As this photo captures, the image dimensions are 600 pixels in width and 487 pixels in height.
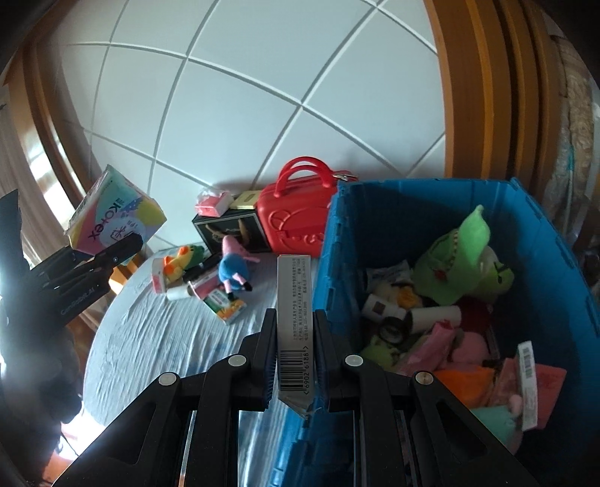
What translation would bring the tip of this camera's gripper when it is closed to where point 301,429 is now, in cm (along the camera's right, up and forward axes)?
(0.3, -10.6, 1.8)

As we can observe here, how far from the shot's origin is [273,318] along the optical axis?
108 mm

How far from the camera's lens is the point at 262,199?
619 mm

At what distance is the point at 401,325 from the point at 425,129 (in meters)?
0.628

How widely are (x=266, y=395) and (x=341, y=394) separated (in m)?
0.026

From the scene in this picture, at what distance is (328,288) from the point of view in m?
0.254

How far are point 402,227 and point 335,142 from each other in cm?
39.5

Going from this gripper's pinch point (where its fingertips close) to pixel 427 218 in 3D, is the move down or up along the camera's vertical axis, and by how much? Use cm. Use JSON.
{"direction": "up", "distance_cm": 11.5}

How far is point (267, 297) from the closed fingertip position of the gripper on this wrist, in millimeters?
545

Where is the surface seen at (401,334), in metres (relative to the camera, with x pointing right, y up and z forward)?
(0.180, -0.139, 0.351)

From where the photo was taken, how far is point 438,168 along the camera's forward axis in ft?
2.175

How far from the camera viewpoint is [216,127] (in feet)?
2.021

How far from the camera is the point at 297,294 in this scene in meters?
0.116

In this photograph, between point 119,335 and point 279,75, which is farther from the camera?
point 119,335

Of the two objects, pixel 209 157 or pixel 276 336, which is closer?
pixel 276 336

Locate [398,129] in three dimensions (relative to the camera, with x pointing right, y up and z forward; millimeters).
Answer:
(331, 407, 617)

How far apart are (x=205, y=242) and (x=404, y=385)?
0.860m

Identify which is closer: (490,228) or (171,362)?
(490,228)

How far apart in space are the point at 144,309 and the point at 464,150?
1257 millimetres

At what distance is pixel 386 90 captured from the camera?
545 millimetres

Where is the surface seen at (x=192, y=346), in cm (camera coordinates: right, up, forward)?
(-30.2, -26.8, 58.1)

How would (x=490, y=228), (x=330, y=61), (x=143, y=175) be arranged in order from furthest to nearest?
(x=143, y=175)
(x=330, y=61)
(x=490, y=228)

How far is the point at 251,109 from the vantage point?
1.959ft

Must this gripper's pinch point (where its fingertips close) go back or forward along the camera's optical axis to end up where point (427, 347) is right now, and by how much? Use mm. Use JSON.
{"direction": "forward", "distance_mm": 121}

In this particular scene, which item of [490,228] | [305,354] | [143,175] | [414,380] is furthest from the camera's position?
[143,175]

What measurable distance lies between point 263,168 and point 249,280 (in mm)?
375

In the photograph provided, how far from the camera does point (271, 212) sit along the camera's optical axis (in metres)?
0.609
